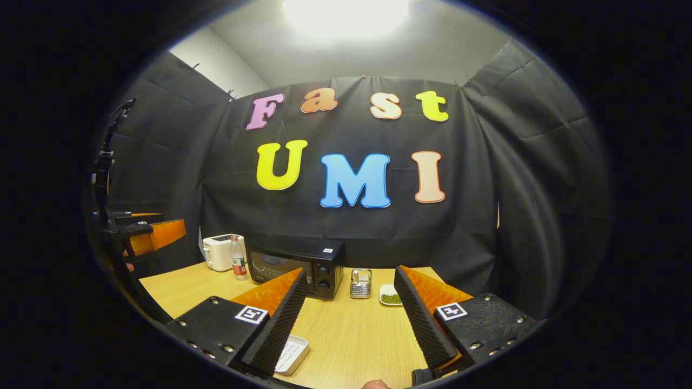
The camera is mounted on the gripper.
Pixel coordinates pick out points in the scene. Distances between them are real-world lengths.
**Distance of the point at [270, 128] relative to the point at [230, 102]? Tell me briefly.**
I'd say 72.4 centimetres.

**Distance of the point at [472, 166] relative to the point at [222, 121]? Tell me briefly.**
I'd say 181.7 centimetres.

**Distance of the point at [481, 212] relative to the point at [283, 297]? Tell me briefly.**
I'd say 99.8 centimetres.

